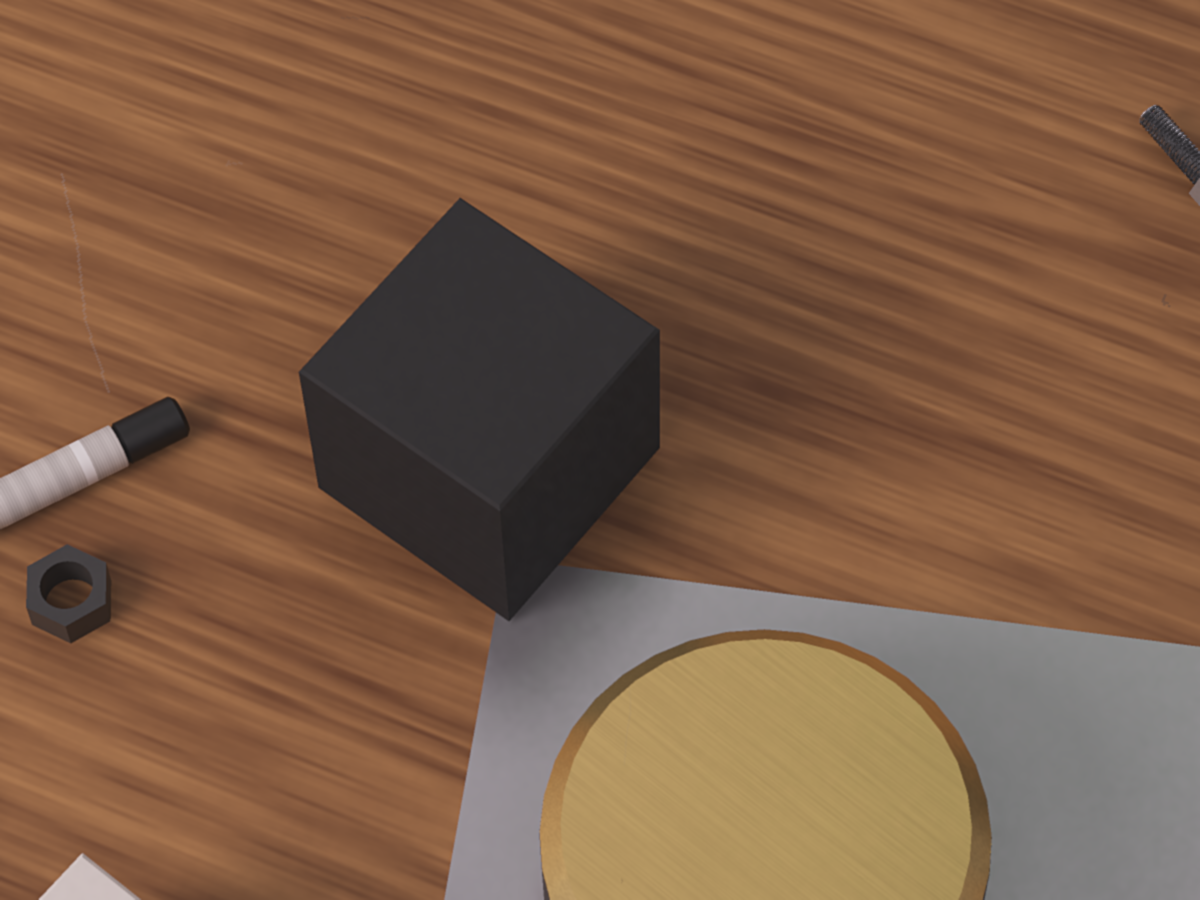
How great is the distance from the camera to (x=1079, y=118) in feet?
2.745

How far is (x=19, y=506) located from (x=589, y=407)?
4.94 inches

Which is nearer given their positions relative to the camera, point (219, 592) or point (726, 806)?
point (726, 806)

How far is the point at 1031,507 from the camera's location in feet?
2.599

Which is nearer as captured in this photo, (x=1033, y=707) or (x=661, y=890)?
(x=661, y=890)

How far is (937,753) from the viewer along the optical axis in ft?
2.385

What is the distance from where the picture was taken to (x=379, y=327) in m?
0.755

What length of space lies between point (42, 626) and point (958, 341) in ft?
0.656

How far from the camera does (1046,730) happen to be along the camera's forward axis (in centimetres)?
76.7

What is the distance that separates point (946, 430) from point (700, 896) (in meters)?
0.134

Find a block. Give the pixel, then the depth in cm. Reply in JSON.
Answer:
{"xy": [484, 407], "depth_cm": 74.6}

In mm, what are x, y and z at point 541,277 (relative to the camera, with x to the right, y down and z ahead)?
(-12, -34, 760)

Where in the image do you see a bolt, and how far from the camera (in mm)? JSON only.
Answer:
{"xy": [1174, 144], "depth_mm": 826}

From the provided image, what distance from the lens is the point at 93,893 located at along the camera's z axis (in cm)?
71.2

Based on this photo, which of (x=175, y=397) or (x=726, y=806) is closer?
(x=726, y=806)

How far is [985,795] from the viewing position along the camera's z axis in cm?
72.7

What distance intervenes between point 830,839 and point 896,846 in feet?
0.041

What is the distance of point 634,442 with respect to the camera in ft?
2.563

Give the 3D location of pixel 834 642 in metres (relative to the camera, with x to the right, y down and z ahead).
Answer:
(0.045, 0.037, 0.742)
